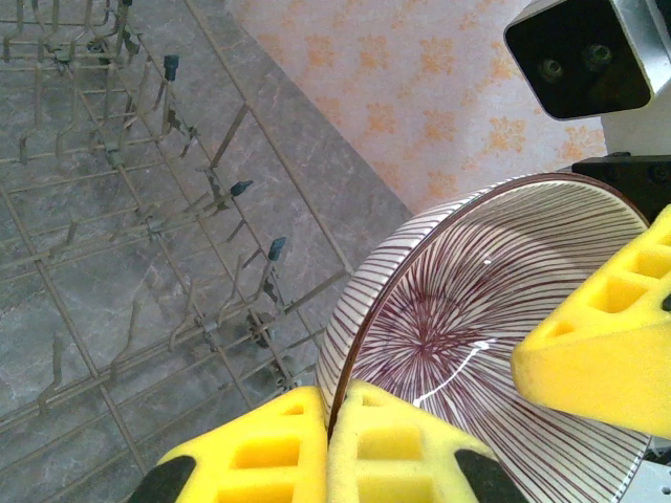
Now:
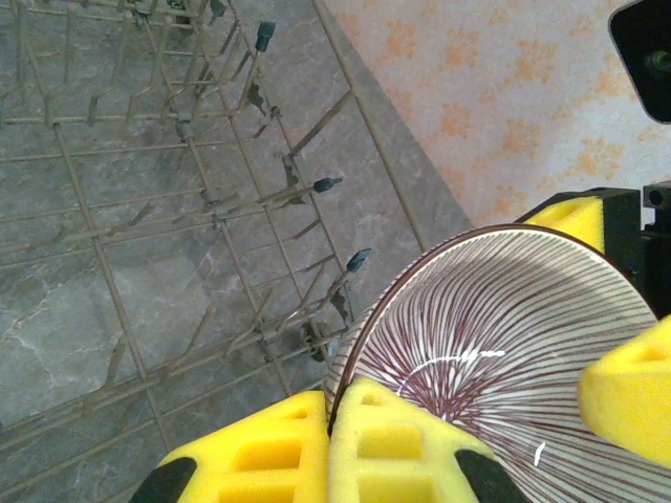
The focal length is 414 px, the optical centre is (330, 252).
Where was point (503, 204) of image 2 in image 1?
[436, 188]
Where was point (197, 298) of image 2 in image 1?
[145, 305]
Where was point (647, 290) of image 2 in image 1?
moved
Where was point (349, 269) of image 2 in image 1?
[271, 258]
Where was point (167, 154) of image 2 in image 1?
[103, 182]
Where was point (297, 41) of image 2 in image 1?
[220, 66]
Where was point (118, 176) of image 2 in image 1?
[59, 207]
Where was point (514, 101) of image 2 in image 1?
[426, 93]
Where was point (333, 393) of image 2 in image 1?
on the gripper
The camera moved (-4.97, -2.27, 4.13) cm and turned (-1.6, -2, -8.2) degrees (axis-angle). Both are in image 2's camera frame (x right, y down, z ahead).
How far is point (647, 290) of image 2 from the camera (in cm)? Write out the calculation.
In image 1: it moved, so can't triangulate
Depth by eye: about 15.9 cm
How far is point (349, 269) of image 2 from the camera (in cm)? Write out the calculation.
In image 1: (271, 258)
Lens distortion: small
Without the rotation = (271, 258) rotated by (1.6, 2, 8.2) degrees = (286, 239)
Shift in x = 286 - 349 = -63 px
Pixels from centre = 286 - 330 = -44 px
Depth = (focal length * move right - pixels from centre * move ahead) / shift = (414 * (-4.97) - (-44) * 4.13) / (-63) = (-2057.58 - (-181.72)) / (-63) = -1875.86 / (-63) = 29.8 cm
